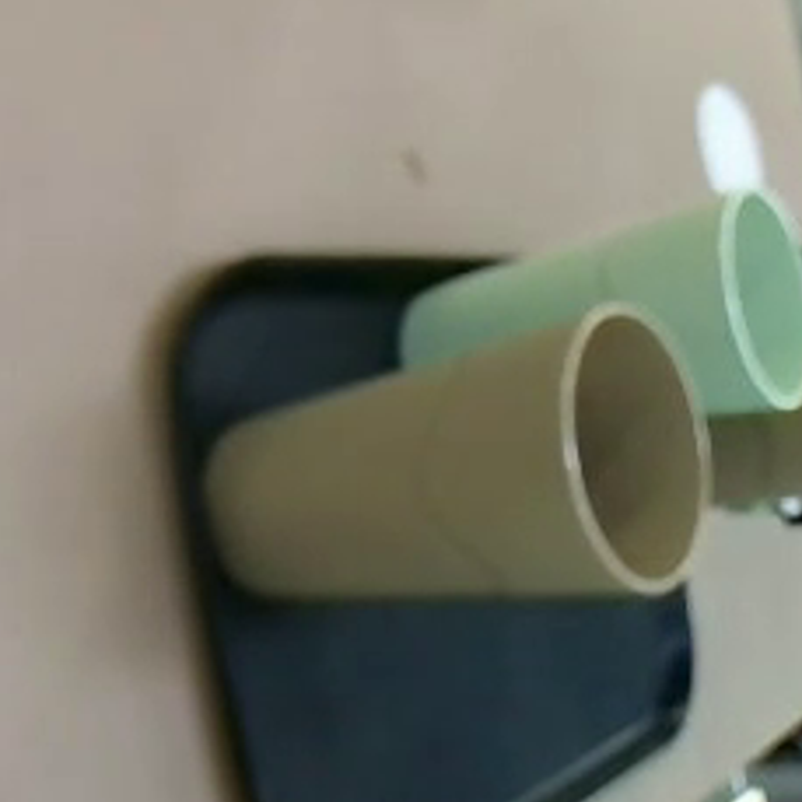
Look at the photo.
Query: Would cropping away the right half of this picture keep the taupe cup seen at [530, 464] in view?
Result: no
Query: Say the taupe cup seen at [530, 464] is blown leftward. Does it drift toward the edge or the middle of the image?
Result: the middle
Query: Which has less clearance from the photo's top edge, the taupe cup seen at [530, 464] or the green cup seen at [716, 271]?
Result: the green cup
